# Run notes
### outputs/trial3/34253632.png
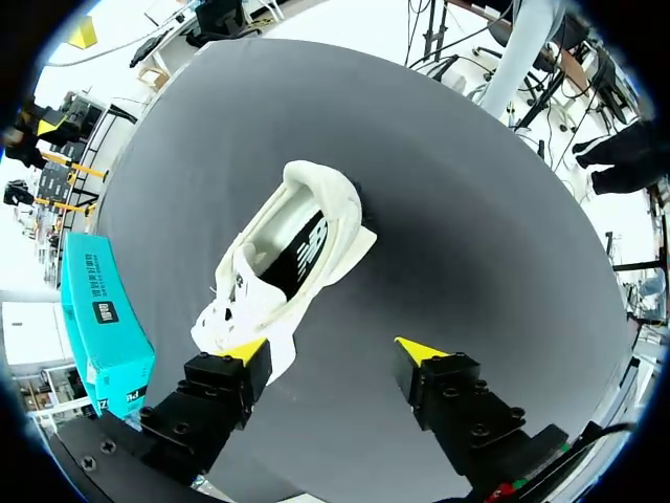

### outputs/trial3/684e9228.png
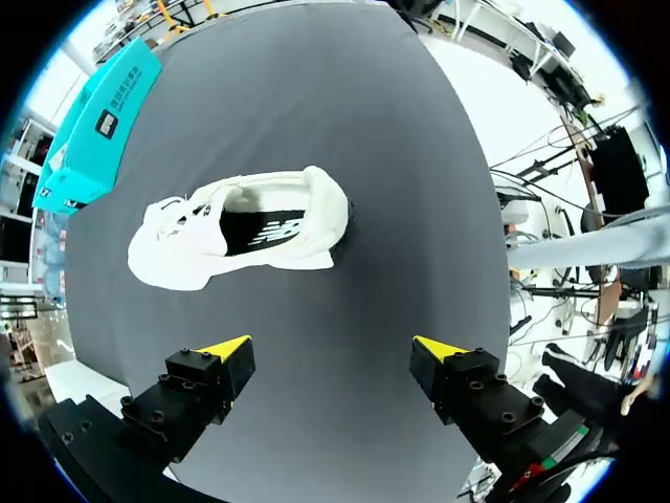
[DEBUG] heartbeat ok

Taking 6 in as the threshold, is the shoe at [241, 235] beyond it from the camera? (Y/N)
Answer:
Y
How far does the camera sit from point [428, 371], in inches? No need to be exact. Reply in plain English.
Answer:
I'd say 3 in.
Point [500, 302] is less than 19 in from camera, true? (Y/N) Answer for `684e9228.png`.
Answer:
Y
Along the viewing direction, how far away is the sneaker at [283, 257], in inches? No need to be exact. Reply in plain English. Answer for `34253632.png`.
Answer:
8 in, roughly.
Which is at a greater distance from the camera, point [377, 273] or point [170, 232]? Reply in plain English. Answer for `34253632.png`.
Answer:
My answer is point [170, 232].
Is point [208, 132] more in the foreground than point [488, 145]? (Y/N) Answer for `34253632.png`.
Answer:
N
